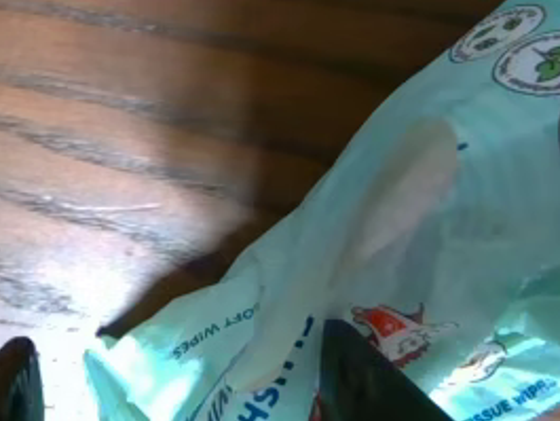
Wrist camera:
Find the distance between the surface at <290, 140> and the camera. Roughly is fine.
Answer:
134 mm.
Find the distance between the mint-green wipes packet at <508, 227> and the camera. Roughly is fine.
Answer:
103 mm.
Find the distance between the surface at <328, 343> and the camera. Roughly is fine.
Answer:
94 mm.
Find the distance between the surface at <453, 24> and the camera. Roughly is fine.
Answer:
129 mm.
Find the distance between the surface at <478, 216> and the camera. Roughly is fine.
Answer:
103 mm.
